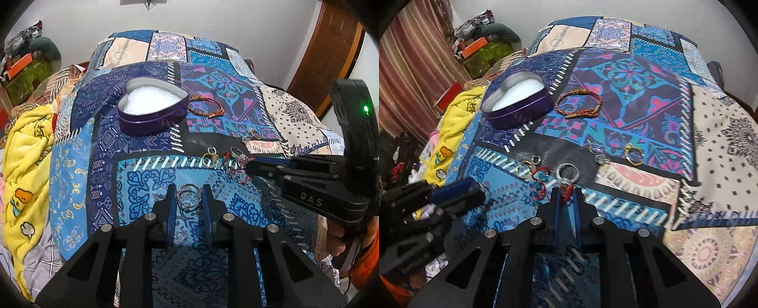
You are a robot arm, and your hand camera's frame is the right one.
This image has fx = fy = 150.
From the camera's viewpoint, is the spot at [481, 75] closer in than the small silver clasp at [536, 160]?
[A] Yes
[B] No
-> B
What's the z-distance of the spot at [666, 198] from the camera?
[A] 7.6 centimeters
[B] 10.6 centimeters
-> B
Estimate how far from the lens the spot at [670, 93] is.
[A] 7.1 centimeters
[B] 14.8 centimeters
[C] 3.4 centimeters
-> B
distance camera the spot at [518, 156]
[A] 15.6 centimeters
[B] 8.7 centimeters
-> A
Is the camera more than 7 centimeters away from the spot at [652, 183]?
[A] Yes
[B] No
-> A
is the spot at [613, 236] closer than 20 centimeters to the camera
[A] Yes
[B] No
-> A
